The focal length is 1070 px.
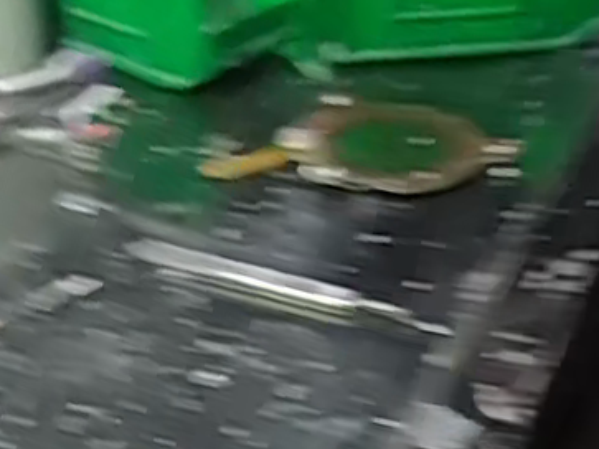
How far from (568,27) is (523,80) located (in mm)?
49

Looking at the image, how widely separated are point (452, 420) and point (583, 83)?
12.20 inches

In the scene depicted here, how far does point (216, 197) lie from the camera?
50.0 centimetres

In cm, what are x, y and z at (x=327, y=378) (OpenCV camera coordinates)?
(1.0, 5.5, 38.3)

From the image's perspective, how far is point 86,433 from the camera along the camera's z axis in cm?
36.2

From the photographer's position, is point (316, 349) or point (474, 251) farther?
point (474, 251)

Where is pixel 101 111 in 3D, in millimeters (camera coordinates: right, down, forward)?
(-109, -62, 586)

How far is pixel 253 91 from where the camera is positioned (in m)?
0.591

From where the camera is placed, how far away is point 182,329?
16.22 inches

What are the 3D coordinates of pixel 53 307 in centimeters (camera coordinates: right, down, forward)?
(-9.8, 3.3, 42.5)

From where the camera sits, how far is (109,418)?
0.367m

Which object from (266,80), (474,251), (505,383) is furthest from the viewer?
(266,80)

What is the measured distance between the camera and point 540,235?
465mm

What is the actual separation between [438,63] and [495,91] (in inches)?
1.76

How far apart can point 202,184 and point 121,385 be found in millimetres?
154

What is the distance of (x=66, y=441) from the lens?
1.180 ft

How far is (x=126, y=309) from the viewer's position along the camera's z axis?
424 mm

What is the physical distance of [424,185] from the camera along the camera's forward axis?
49.6cm

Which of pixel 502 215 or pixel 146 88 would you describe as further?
pixel 146 88

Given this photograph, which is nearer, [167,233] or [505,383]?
[505,383]

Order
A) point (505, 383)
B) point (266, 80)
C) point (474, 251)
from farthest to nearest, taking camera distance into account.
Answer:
point (266, 80)
point (474, 251)
point (505, 383)

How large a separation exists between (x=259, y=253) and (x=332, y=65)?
0.212 metres

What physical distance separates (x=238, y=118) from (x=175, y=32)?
68mm
